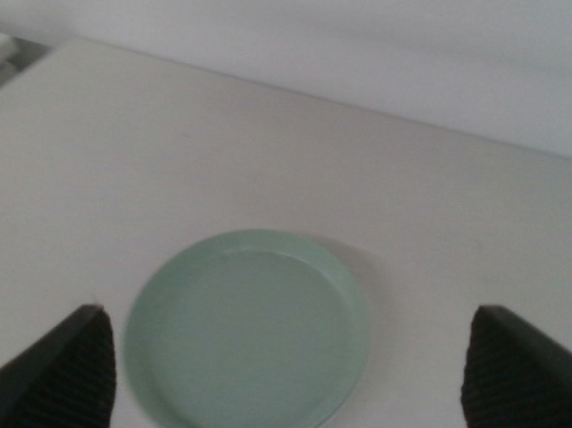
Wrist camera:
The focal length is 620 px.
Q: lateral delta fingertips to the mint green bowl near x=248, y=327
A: Left 17 mm
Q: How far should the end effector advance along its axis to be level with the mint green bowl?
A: 322 mm
